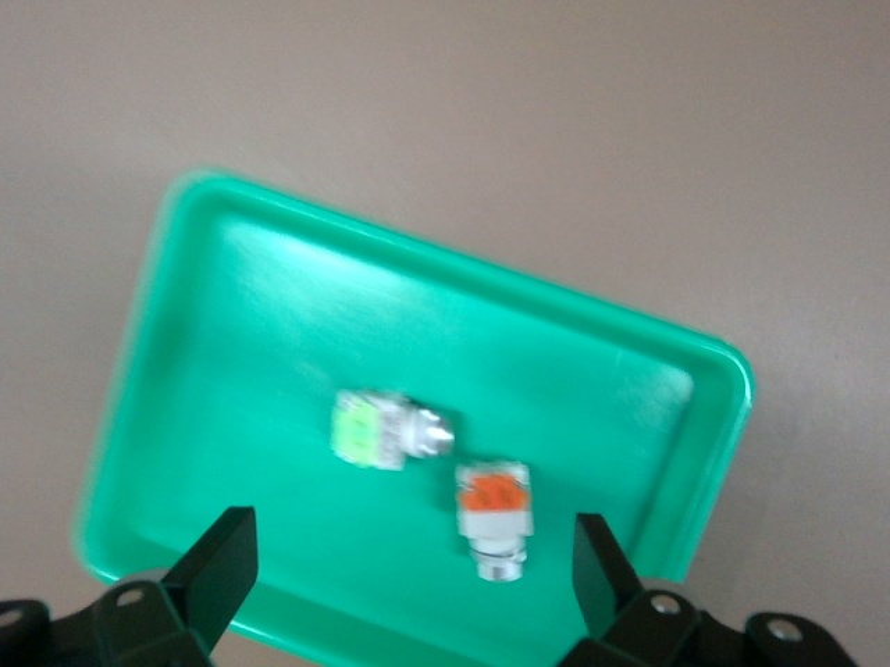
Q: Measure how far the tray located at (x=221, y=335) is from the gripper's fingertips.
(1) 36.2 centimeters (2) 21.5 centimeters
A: (2)
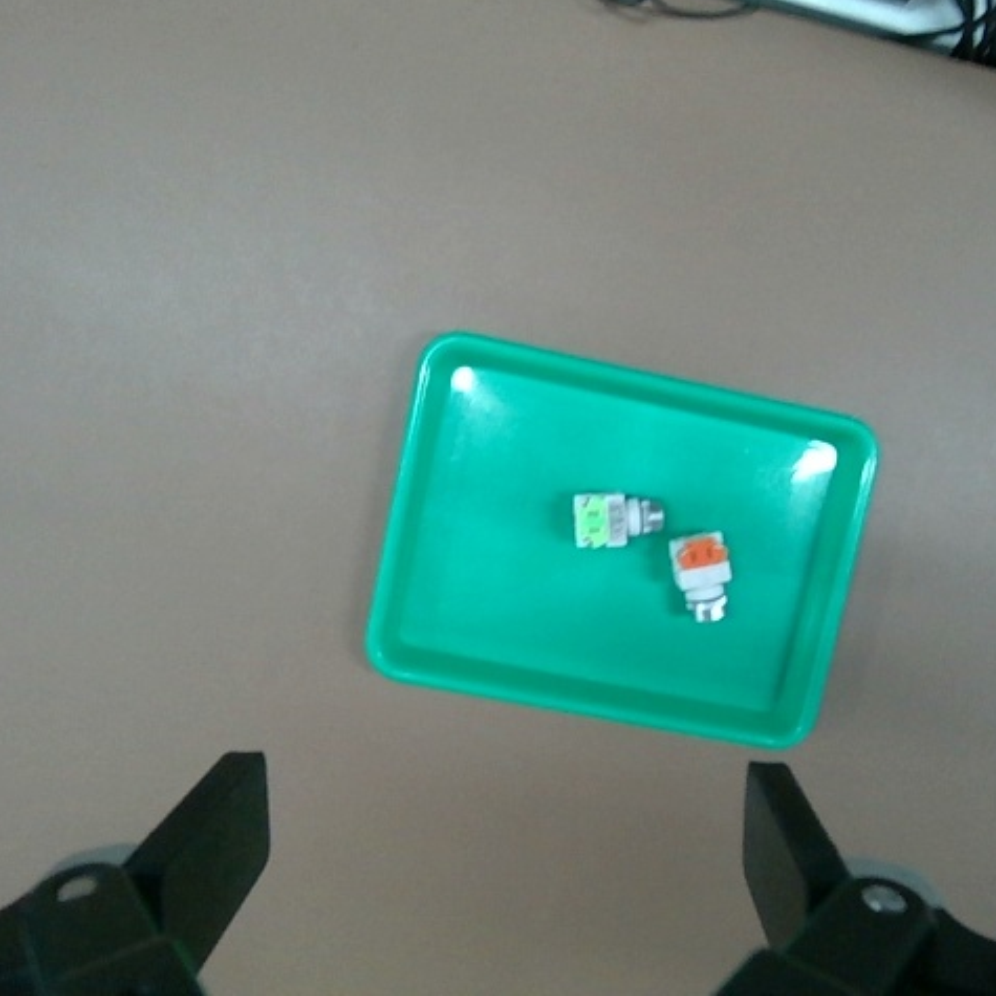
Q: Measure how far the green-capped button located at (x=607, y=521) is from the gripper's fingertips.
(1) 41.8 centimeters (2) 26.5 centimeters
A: (1)
